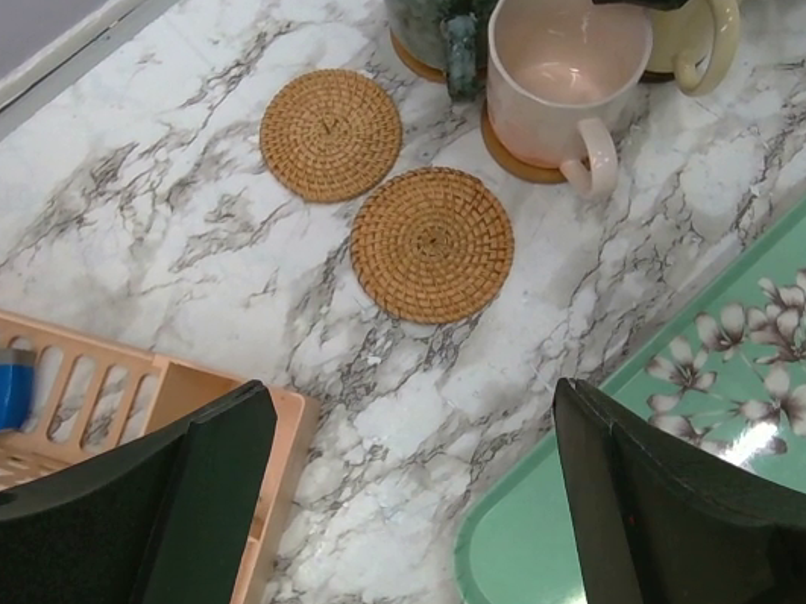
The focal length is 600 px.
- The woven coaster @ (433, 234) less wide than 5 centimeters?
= No
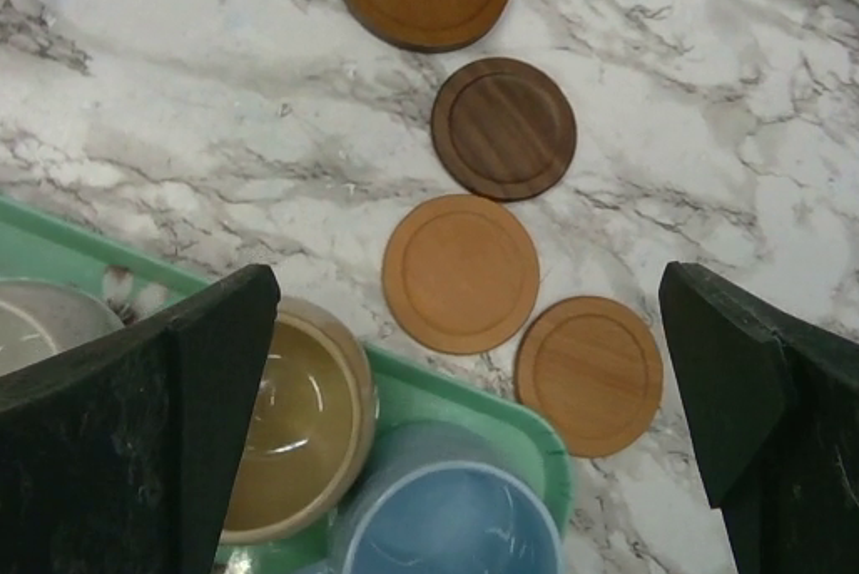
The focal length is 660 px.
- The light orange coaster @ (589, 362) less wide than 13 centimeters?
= Yes
